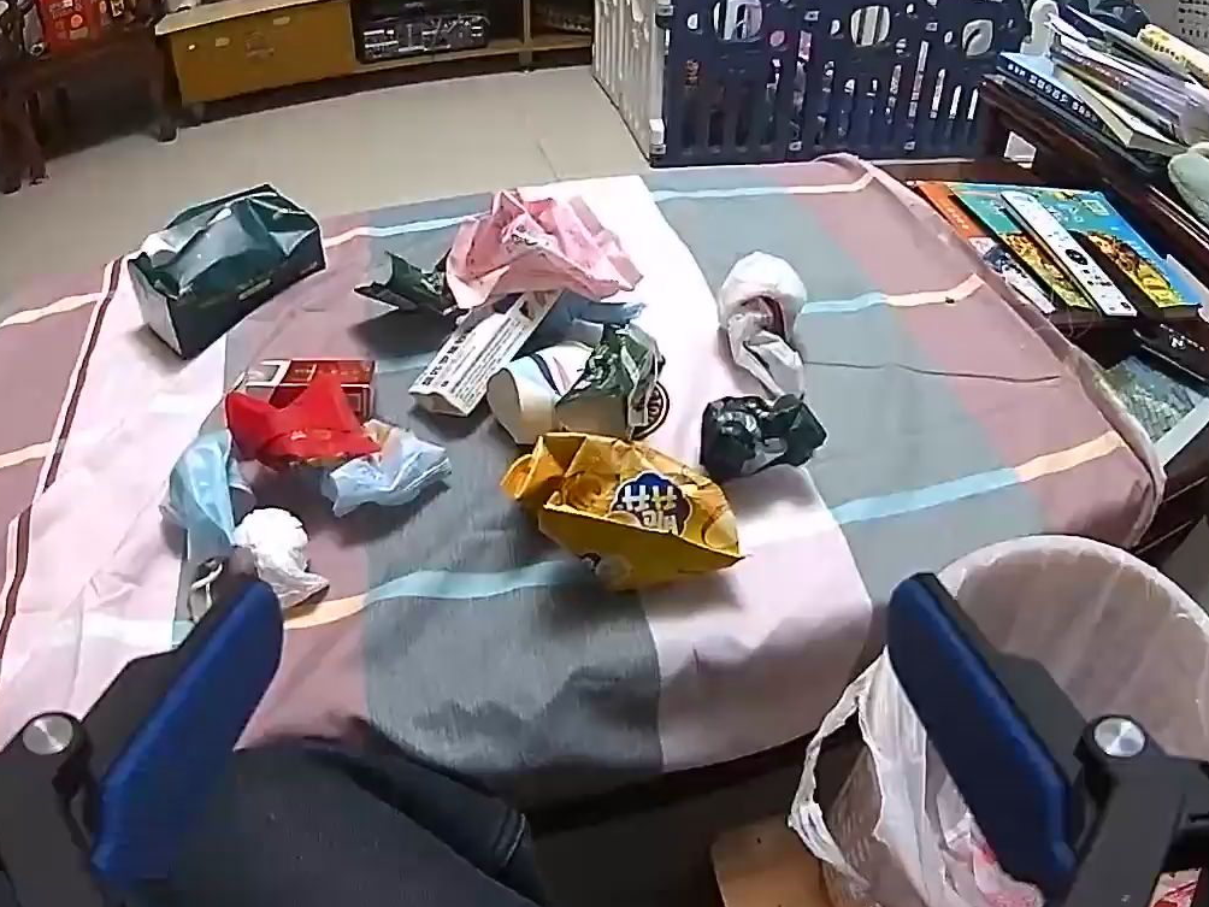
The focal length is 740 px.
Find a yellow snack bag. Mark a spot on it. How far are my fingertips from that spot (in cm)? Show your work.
Where the fingertips would meet: pixel (578, 567), depth: about 13.1 cm
Yellow snack bag: pixel (641, 514), depth: about 39.0 cm
Forward = object depth - fingertip depth = 39.0 - 13.1 = 25.9 cm
Right of the fingertips: about 3.3 cm
Down from the fingertips: about 4.0 cm
Distance = sqrt(forward^2 + right^2 + down^2) = sqrt(25.9^2 + 3.3^2 + 4.0^2) = 26.4 cm
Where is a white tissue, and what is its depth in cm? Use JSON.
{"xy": [272, 536], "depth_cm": 38.5}
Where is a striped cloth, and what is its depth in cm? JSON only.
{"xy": [460, 634], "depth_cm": 37.6}
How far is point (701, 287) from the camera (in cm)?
61.8
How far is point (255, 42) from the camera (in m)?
2.050
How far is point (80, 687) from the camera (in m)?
0.317
